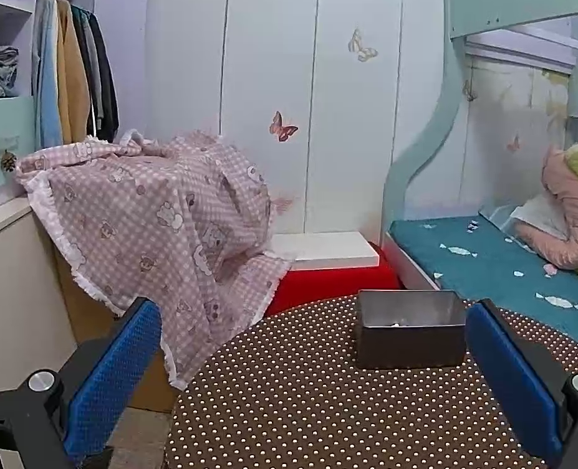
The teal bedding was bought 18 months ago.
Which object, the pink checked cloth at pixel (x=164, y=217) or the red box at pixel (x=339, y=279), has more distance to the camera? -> red box
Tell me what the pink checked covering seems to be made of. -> It seems to be made of soft fabric with a frilly white edge.
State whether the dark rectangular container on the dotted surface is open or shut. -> It is open at the top.
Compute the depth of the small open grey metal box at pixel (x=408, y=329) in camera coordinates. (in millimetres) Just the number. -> 436
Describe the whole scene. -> This is a bedroom with pale walls decorated with butterflies, clothes hanging at the left and a bed with teal bedding at the right. In front is a round surface with a brown and white dotted covering and a dark rectangular container on it. Blue-padded gripper fingers reach in from both sides.
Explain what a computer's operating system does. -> It manages the computer's hardware and lets other programs run on it.
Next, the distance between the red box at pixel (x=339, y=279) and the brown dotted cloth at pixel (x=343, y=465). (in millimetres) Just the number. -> 1211
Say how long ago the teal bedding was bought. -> 18 months ago
